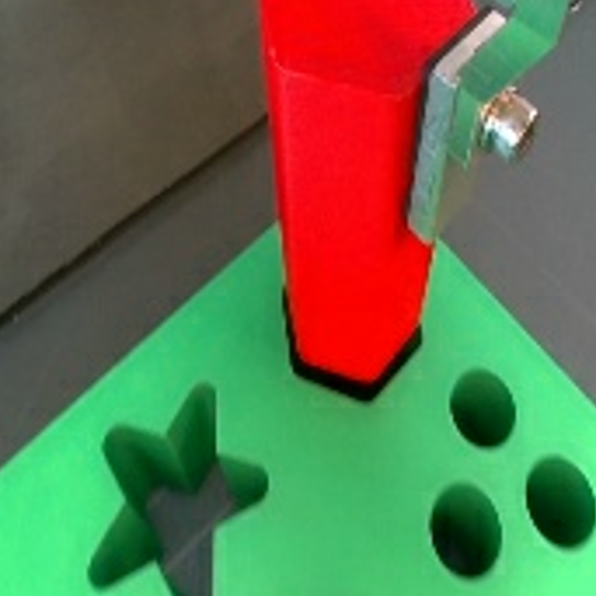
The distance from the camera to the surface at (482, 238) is 27.0cm.
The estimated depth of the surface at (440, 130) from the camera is 10.8cm.
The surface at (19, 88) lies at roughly 25.0cm from the camera.
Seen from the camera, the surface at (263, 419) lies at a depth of 18.6cm.
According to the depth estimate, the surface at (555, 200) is 27.8cm from the camera.
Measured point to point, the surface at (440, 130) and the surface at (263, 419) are 10.4cm apart.
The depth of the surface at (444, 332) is 19.6cm.
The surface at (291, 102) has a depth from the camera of 11.5cm.
